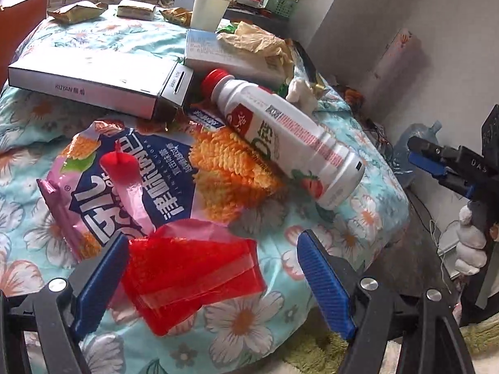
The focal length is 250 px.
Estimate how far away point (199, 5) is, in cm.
40.5
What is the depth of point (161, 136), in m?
0.226
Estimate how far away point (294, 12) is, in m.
1.305
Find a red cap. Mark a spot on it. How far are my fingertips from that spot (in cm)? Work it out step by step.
Where the fingertips would meet: at (214, 235), depth ≈ 13.1 cm
Red cap: at (218, 74), depth ≈ 28.2 cm
Ahead = object depth - fingertip depth = 28.2 - 13.1 = 15.1 cm
Right of the fingertips ≈ 0.4 cm
Down from the fingertips ≈ -14.7 cm
Total distance = sqrt(ahead^2 + right^2 + down^2) = sqrt(15.1^2 + 0.4^2 + (-14.7)^2) = 21.1 cm
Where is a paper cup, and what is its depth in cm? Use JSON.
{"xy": [209, 7], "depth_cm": 40.5}
